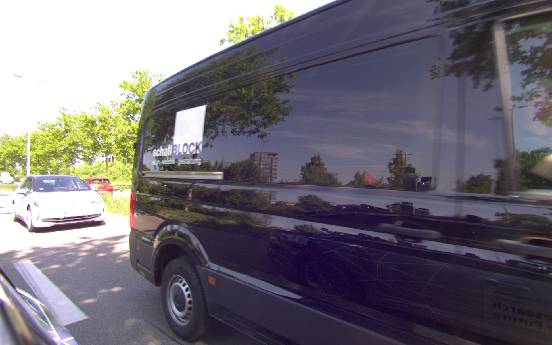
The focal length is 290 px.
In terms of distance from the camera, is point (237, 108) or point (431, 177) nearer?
point (431, 177)

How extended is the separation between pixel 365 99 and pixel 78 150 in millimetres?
58343

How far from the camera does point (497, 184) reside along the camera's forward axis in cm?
255

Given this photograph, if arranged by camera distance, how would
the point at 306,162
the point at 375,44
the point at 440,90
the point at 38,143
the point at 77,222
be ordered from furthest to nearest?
the point at 38,143 → the point at 77,222 → the point at 306,162 → the point at 375,44 → the point at 440,90

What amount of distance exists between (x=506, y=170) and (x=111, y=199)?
13.6 metres

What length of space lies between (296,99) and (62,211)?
337 inches

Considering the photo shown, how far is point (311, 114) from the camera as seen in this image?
5.56 ft

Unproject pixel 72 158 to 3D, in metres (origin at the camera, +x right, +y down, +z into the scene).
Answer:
(-34.62, -2.21, 49.92)

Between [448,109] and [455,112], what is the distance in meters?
0.11

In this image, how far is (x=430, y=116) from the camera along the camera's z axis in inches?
52.5

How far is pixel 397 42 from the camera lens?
145 cm

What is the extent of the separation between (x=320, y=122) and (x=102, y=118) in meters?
40.8

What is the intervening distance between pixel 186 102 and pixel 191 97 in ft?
0.71

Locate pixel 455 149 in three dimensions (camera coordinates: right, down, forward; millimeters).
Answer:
(776, -88, 1208)

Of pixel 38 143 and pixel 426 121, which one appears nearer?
pixel 426 121

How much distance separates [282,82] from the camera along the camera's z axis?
1887 millimetres

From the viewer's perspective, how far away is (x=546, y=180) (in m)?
1.06

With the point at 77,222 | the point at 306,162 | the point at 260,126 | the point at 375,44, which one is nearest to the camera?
the point at 375,44

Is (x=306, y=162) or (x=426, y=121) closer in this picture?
(x=426, y=121)

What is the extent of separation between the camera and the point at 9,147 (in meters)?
63.8

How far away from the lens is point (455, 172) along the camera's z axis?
1.24 metres

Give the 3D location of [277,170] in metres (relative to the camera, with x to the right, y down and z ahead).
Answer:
(0.04, 0.00, 1.85)

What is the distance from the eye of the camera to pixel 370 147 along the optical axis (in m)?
1.51
